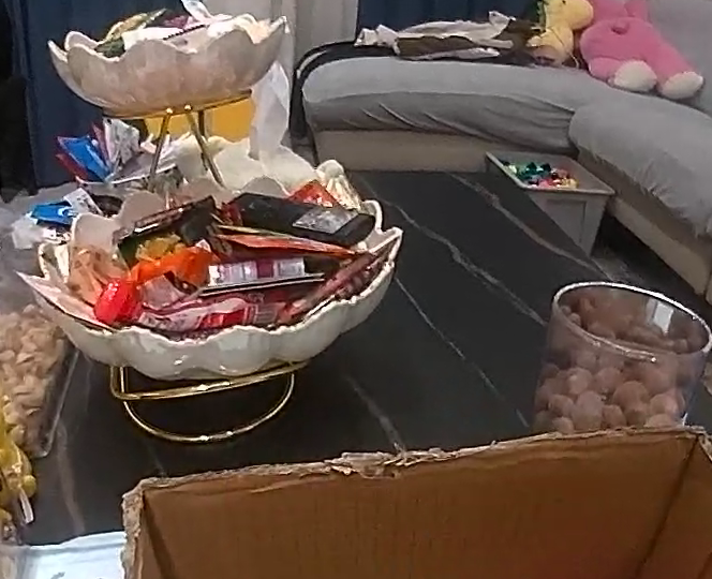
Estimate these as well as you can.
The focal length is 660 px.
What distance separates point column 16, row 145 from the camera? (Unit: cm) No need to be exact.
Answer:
221 centimeters.
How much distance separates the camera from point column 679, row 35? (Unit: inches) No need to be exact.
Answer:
86 inches.
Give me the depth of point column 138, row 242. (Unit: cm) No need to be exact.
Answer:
55 centimeters.
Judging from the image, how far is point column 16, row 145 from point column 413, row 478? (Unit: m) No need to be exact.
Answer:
2.44 meters.
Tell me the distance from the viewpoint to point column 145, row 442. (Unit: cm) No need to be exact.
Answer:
47 centimeters.
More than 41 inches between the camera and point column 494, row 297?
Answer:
Nope.
